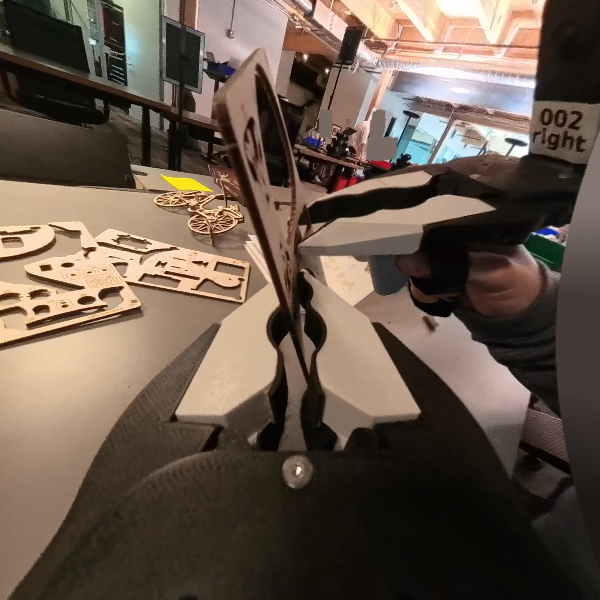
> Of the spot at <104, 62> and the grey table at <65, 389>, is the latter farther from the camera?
no
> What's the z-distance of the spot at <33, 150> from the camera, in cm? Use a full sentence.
Seen from the camera, the spot at <33, 150> lies at a depth of 40.1 cm.
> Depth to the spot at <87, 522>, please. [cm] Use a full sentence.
Seen from the camera, the spot at <87, 522> lies at a depth of 4.7 cm.
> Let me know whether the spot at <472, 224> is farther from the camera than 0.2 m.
no
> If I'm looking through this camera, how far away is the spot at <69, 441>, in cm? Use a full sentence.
The camera is separated from the spot at <69, 441> by 13.0 cm.
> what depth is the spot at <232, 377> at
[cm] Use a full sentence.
Relative to the camera, the spot at <232, 377> sits at a depth of 7.4 cm.
